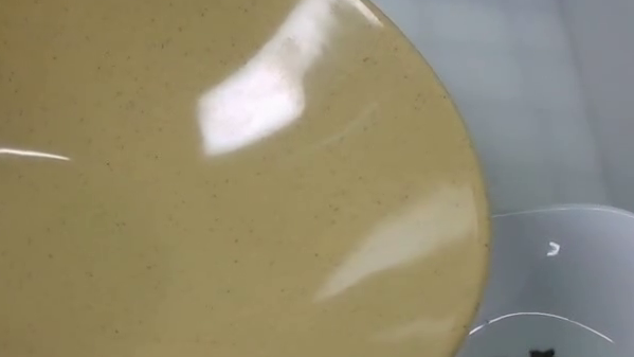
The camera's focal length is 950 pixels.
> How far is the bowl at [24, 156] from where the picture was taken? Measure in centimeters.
32.5 cm
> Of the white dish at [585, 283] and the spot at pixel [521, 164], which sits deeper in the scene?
The spot at pixel [521, 164]
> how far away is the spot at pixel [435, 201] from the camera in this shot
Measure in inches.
11.1 in
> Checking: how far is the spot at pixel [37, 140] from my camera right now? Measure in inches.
12.9 in
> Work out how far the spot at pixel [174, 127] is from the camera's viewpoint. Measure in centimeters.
33.8 cm
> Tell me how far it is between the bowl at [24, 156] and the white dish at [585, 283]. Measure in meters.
0.215 m
